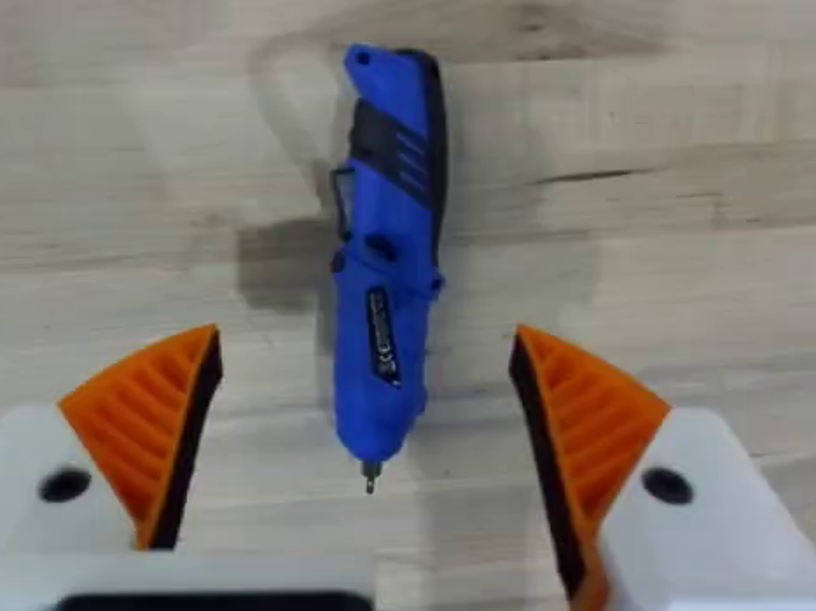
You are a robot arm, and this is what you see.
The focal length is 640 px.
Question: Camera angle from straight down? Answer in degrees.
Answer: 19

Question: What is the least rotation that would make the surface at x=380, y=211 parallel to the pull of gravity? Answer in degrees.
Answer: 73

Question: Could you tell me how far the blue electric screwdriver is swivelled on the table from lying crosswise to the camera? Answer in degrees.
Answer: 89

